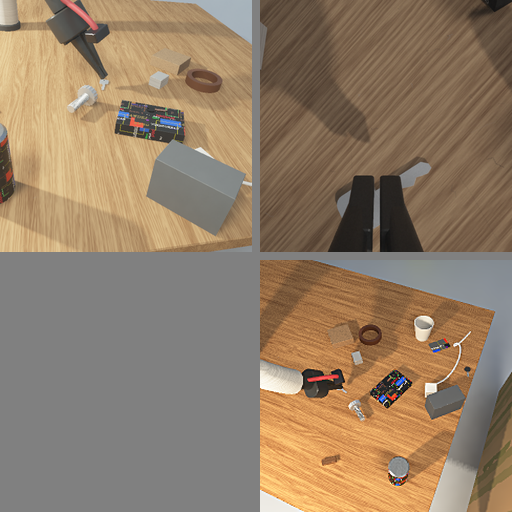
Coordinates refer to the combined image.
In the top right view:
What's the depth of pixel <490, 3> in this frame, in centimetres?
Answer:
Approx. 14.4 cm.
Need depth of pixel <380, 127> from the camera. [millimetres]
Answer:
Approx. 147 mm.
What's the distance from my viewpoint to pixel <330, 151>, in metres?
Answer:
Approx. 0.152 m.
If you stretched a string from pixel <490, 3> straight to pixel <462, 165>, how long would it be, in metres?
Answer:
Approx. 0.094 m.
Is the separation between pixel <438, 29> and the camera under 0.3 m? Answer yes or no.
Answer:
Yes.
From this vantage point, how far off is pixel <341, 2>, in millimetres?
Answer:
Approx. 178 mm.
